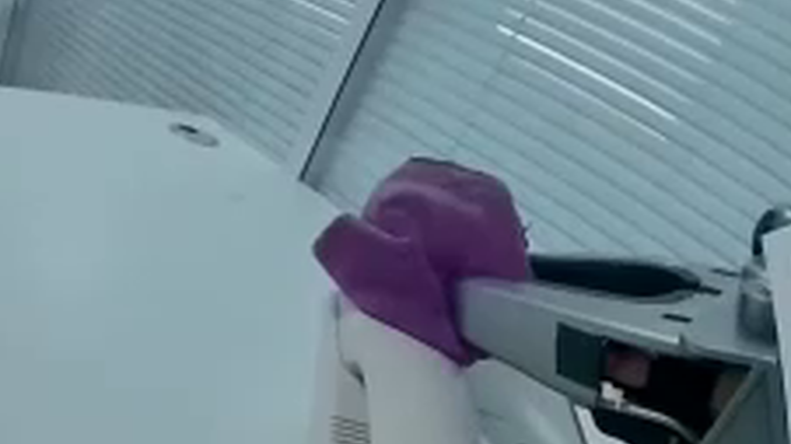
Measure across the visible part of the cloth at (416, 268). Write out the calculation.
Actual size ≈ 8.4 cm
Opposite edges: (381, 322), (479, 173)
Size in pixels = √((479 − 381)² + (322 − 173)²) = 178 px
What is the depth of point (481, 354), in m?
0.22
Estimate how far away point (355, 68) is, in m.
0.63
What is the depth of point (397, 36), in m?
0.62
